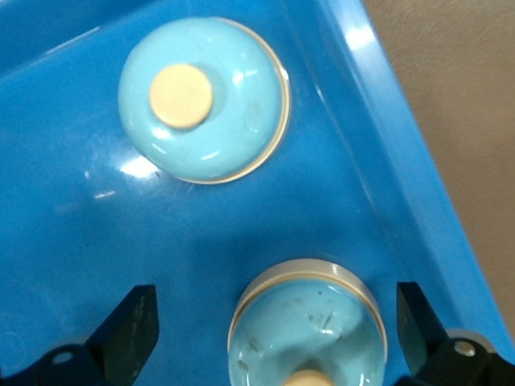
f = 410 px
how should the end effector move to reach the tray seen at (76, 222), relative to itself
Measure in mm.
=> 87 left, 24 up, 14 forward
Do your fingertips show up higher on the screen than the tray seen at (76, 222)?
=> no
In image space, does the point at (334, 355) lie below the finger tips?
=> yes
